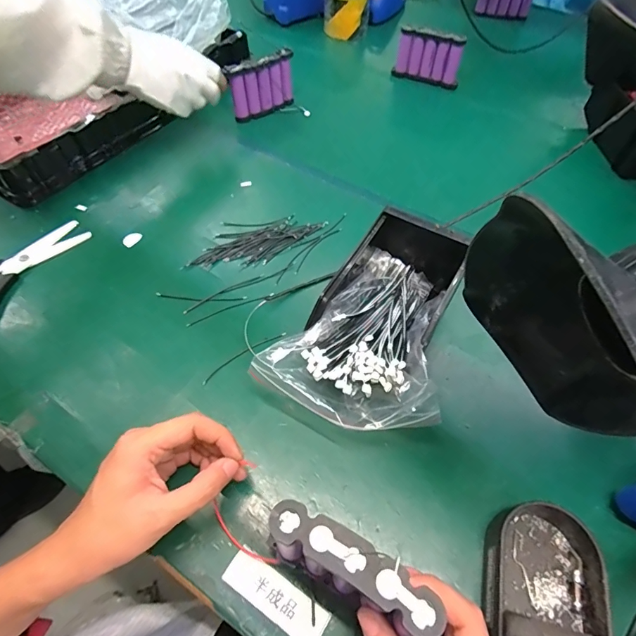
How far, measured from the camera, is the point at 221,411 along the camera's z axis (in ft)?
1.27

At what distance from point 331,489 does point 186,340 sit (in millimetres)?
207

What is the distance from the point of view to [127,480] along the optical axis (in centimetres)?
28.1

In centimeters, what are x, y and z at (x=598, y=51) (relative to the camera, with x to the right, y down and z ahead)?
(41.3, -39.3, 61.0)

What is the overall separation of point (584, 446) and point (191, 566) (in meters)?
0.35

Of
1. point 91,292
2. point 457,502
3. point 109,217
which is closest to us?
point 457,502

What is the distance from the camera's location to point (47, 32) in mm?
413

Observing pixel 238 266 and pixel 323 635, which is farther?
pixel 238 266

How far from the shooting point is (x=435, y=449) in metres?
0.37

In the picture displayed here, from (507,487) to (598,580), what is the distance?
82 millimetres

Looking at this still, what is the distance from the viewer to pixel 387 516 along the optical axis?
1.105 ft

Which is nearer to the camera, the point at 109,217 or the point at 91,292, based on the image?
the point at 91,292

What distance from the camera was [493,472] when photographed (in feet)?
1.18

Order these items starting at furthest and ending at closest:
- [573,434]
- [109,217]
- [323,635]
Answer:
[109,217] > [573,434] > [323,635]

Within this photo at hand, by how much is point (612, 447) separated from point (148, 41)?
664 millimetres

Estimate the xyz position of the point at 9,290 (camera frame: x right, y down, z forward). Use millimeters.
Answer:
(-343, -30, 460)

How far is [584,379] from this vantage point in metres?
0.26

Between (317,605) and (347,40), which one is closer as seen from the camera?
(317,605)

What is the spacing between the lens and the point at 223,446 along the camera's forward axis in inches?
12.16

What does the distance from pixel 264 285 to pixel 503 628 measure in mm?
368

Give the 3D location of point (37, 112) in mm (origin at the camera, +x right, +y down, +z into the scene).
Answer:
(-436, -320, 643)

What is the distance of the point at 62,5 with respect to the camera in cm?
41.6

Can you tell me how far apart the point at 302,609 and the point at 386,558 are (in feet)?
0.35
